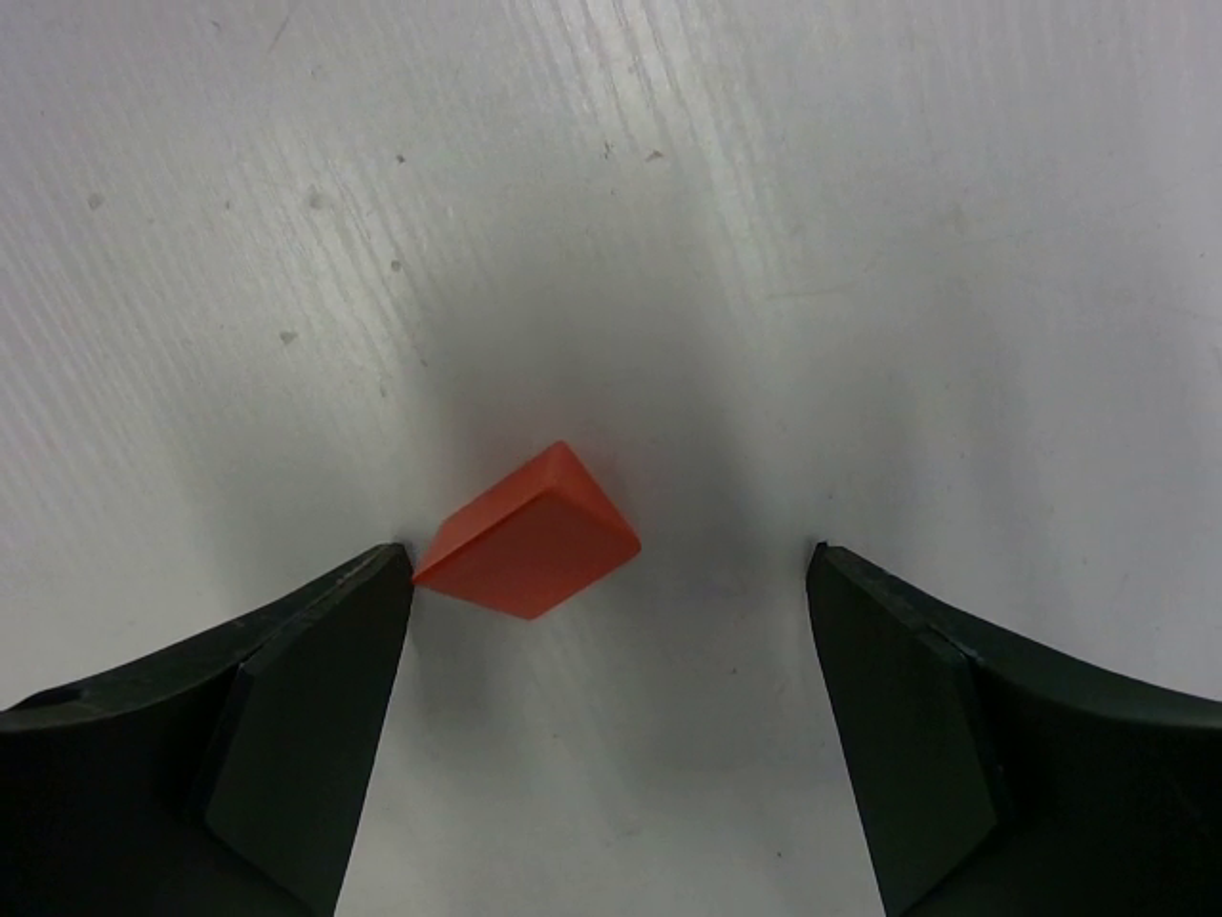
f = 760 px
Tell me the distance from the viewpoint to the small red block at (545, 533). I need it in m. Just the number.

0.133

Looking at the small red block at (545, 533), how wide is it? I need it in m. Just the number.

0.033

